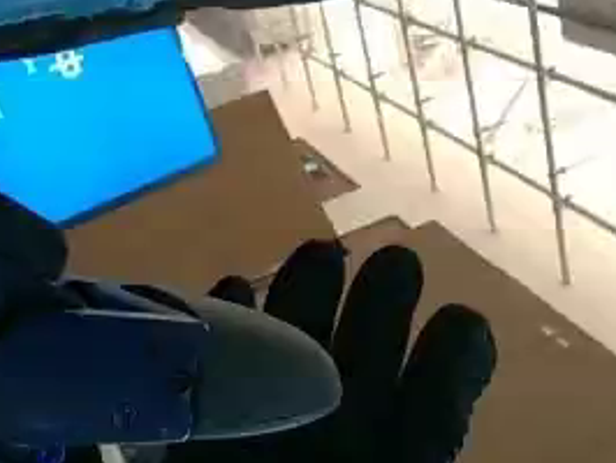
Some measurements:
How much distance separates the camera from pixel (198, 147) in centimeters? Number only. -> 136
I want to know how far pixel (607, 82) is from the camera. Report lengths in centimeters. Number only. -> 375
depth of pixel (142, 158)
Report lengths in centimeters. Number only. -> 133
